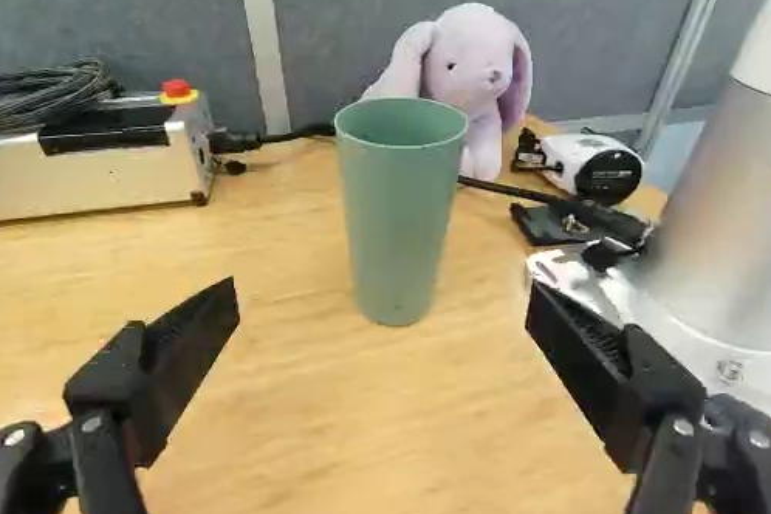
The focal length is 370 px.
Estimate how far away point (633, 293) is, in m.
0.318
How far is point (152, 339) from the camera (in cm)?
12.7
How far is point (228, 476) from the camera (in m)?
0.224
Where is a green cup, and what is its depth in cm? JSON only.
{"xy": [403, 208], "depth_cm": 23.6}
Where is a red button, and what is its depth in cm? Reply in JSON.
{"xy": [175, 89], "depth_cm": 46.2}
